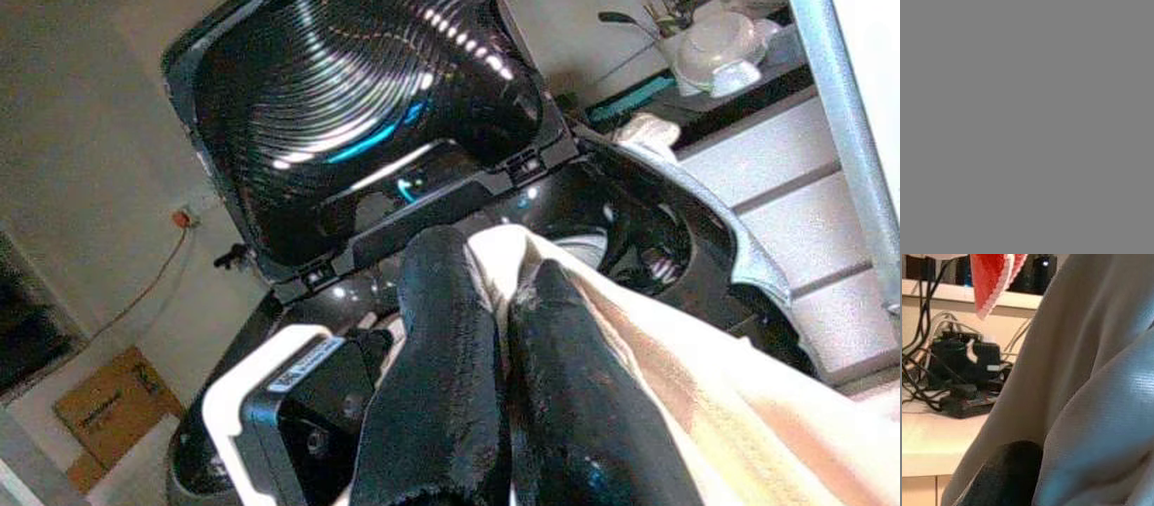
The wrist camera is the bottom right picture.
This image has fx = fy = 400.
- hey which is further back, point (964, 343) or point (989, 269)
- Point (964, 343).
- is point (1068, 296) closer than 10 centimeters to the camera
Reply YES or NO.
- YES.
- Where along the depth axis is point (1100, 300), counting from the camera?
- About 7 centimeters.
- How far is point (932, 357) from where the picture was taken?
- About 83 centimeters.
- what is distance of point (1091, 420) to the camera
- About 6 centimeters.
- How far off is point (1139, 278) from whoever took this picture?
- About 6 centimeters.
